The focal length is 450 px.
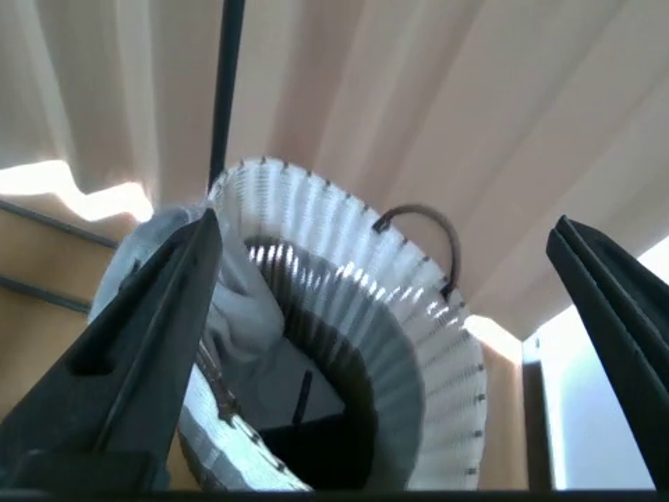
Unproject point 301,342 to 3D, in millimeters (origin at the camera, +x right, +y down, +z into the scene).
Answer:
(-61, 177, 879)

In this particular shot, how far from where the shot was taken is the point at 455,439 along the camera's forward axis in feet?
1.74

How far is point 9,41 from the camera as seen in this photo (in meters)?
0.79

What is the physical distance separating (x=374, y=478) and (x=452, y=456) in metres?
0.23

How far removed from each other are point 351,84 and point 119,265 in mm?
502

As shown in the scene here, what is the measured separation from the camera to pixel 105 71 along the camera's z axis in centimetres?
81.4

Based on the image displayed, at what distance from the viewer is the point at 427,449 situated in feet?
1.90

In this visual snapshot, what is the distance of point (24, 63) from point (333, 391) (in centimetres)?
81.9

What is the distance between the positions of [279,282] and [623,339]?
0.70m

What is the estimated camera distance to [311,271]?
77.4 centimetres

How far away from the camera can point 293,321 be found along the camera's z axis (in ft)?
2.83

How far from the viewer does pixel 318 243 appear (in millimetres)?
735

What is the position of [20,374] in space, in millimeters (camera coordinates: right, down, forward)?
(-538, 212, 794)

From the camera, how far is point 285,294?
82.2 centimetres

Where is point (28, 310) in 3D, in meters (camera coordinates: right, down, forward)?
(-0.564, 0.110, 0.856)

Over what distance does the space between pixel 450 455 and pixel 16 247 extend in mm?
894

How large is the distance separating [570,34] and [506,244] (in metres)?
0.42

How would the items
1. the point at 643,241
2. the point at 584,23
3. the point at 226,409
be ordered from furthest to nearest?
1. the point at 643,241
2. the point at 584,23
3. the point at 226,409

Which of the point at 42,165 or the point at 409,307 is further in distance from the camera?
the point at 42,165

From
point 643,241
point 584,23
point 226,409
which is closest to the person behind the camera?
point 226,409

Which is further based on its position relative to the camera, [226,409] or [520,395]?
[520,395]

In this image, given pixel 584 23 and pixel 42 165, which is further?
pixel 42 165

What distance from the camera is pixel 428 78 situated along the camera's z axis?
0.73 m
